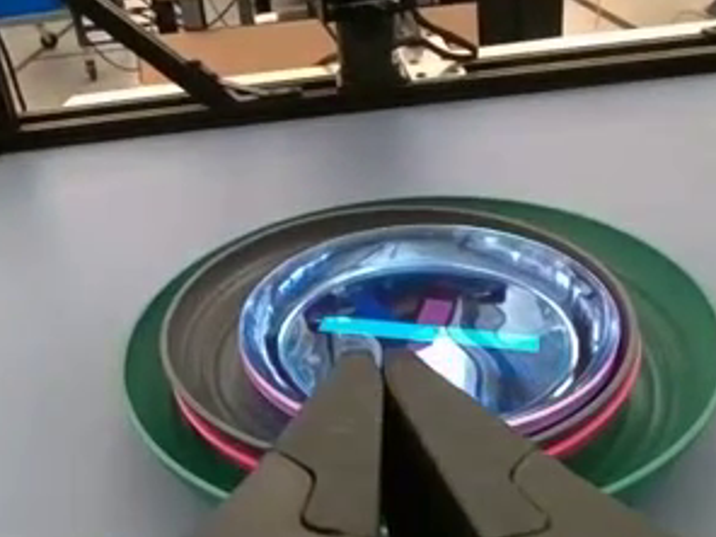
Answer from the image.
How far into the scene is pixel x=318, y=88, counting from the camera?
Options: 74.4cm | 564.1cm | 287.2cm | 146.2cm
74.4cm

How do pixel x=153, y=422 and pixel x=552, y=197 compare, which is closer to the camera?
Options: pixel x=153, y=422 | pixel x=552, y=197
pixel x=153, y=422

Camera-to-pixel x=172, y=400 range?
Options: 81.8cm | 50.6cm | 132.3cm | 31.3cm
31.3cm

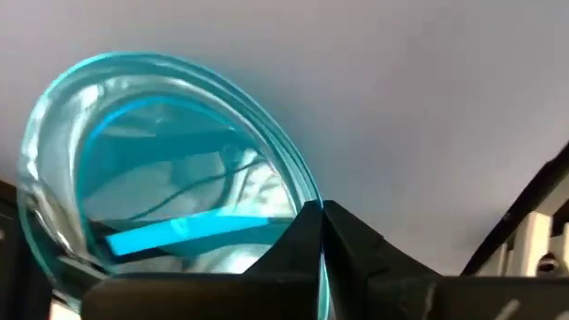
How far into the scene is pixel x=136, y=38, counting from the camera?
Options: 12.7cm | 2.8cm | 27.0cm | 6.0cm
12.7cm

How do pixel x=312, y=296 and pixel x=477, y=182 compare, which is closer to the camera?
Options: pixel x=477, y=182 | pixel x=312, y=296
pixel x=312, y=296

Camera-to-pixel x=483, y=246 range?
Options: 5.9cm | 2.8cm | 12.8cm
12.8cm

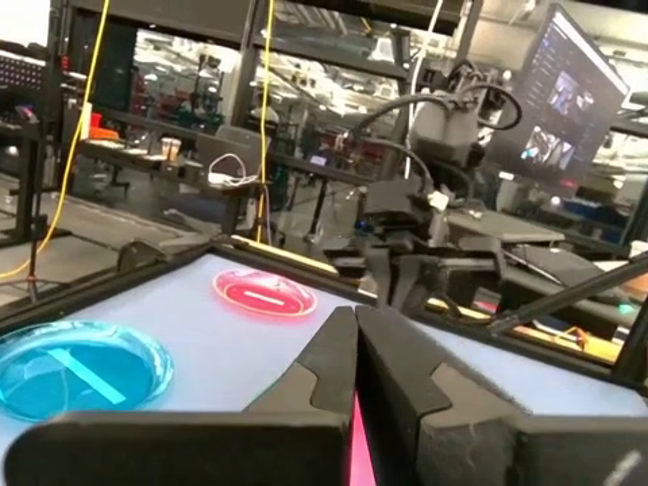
How far into the scene is pixel x=647, y=29, counting from the camera?
Options: 307.8cm | 157.0cm | 430.9cm | 219.8cm
307.8cm

How do pixel x=555, y=281 and pixel x=29, y=327 compare, which is closer to the camera?
Options: pixel x=29, y=327 | pixel x=555, y=281
pixel x=29, y=327

Camera-to-pixel x=211, y=363 range?
Options: 80.4cm | 139.6cm | 46.3cm
46.3cm

